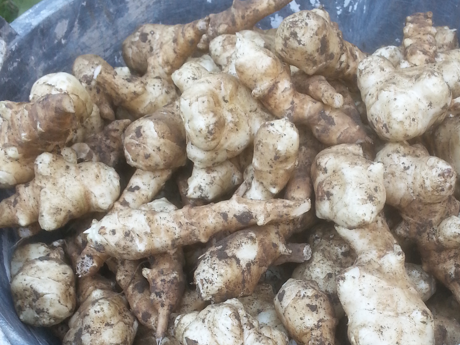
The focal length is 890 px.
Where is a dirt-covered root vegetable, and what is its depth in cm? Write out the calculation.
Pixel: (183, 225)
Opposite edges: (87, 241), (310, 204)
Apparent size = √((310 - 87)² + (241 - 204)²) = 226 px
Actual size ≈ 12.0 cm
Distance = focal length · actual size / apparent size = 890 · 12.0 / 226 = 47.3 cm
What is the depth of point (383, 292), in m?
0.452
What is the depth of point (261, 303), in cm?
49.3
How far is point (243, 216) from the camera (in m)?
0.475
